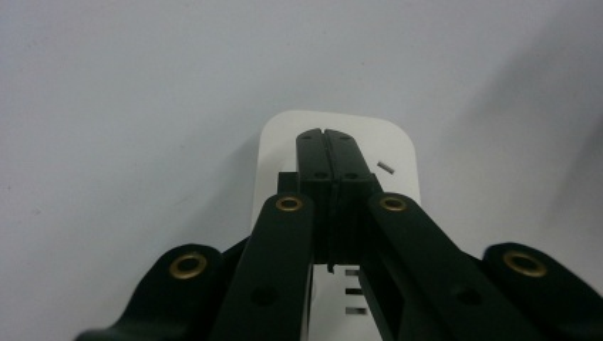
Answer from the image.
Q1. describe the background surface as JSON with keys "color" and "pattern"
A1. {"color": "pale grey", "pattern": "plain"}

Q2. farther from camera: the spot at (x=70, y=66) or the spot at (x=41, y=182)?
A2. the spot at (x=70, y=66)

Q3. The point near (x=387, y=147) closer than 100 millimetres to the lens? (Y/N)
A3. N

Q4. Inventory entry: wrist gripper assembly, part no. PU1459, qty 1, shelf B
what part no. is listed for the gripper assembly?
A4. PU1459

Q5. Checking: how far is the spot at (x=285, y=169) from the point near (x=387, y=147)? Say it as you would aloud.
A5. forty-six millimetres

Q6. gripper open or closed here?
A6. closed, fingertips together

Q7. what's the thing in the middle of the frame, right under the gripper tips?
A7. It's a white, flat-looking object with rounded corners and a few small dark slots.

